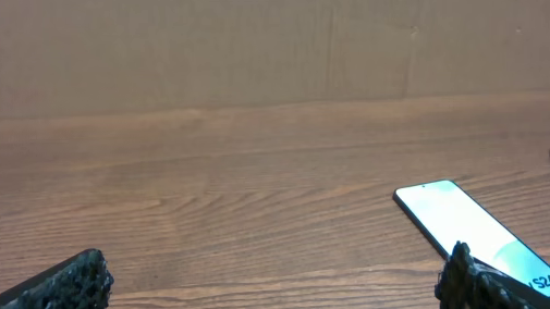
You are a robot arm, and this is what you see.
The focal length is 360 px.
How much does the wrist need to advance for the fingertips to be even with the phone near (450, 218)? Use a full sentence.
The approach depth from the fingertips to the phone near (450, 218) is about 0.213 metres.
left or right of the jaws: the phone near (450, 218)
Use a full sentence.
Horizontally, the phone near (450, 218) is offset from the gripper to the right.
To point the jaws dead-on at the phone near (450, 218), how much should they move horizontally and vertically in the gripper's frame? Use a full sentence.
The alignment correction needed for the phone near (450, 218) in gripper coordinates is 0.169 metres to the right and 0.149 metres down.
